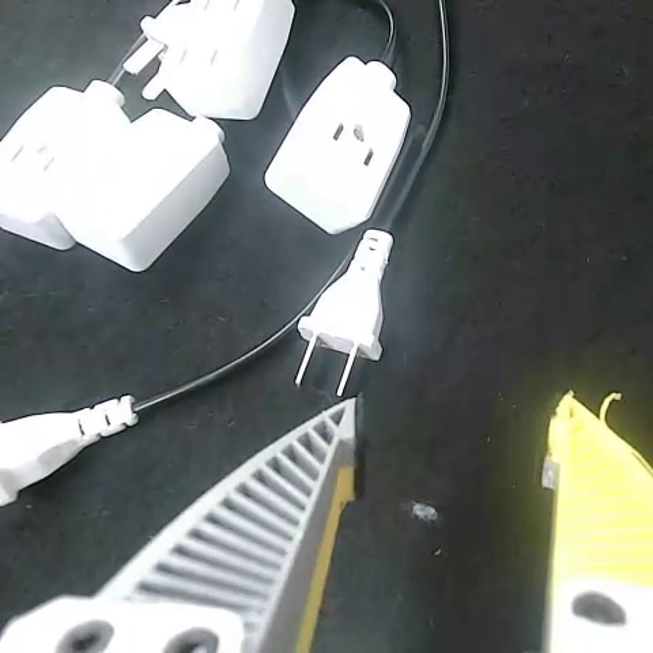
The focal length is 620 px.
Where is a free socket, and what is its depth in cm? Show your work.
Position in the image: (338, 143)
Endpoints: (299, 115), (391, 168)
Size in the image = sqrt((391 - 299)^2 + (168 - 115)^2) = 106 px
Physical size: about 3.2 cm
Depth = focal length * physical size / size in the image = 620 * 3.2 / 106 = 18.7 cm
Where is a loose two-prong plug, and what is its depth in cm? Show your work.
Position in the image: (342, 317)
Endpoints: (313, 308), (382, 315)
Size in the image = sqrt((382 - 313)^2 + (315 - 308)^2) = 69 px
Physical size: about 2.0 cm
Depth = focal length * physical size / size in the image = 620 * 2.0 / 69 = 18.0 cm
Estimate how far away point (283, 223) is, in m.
0.204
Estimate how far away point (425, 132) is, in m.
0.216
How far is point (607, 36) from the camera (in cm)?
23.3
